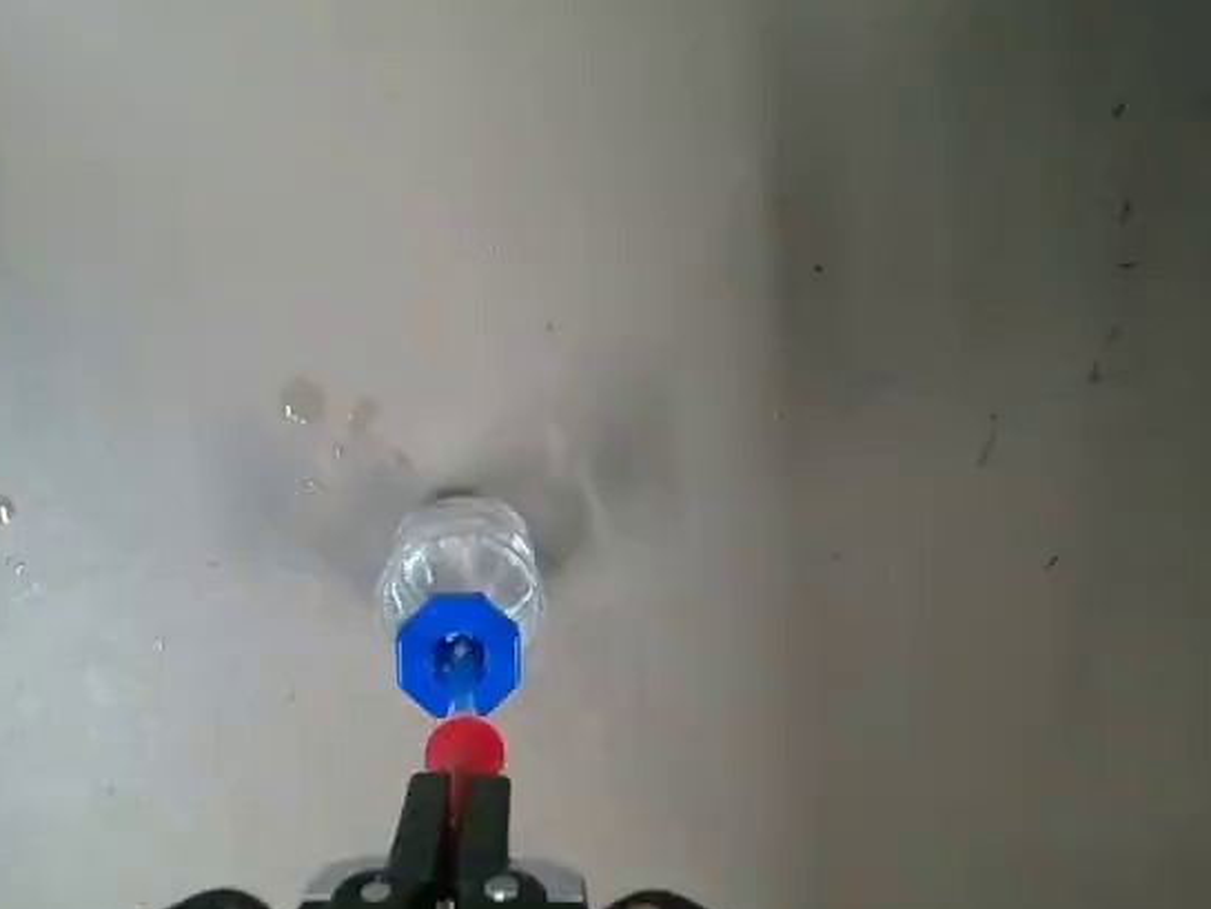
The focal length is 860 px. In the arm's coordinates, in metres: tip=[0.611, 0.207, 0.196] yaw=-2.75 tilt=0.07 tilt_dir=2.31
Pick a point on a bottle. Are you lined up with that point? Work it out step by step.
Bottle: at (460, 584)
Going straight down, the gripper lands at: (473, 654)
Error right in the image ≈ -0.005 m
Error up in the image ≈ 0.013 m
Image right, in the arm's axes = (cos(yaw), sin(yaw)) = (cos(-2.75), sin(-2.75)) = (-0.924, -0.382)
Image up, in the arm's axes = (-sin(yaw), cos(yaw)) = (0.382, -0.924)
Move = error right × image right + error up × image up = -0.005 × (-0.924, -0.382) + 0.013 × (0.382, -0.924) = (0.010, -0.010) m
Target = tip + move = (0.611, 0.207) + (0.010, -0.010) = (0.621, 0.197) m
Distance to move = √(0.010² + (-0.010)²) = 0.014 m
Lined up (within 0.02 m)? 0.014 < 0.02, so yes
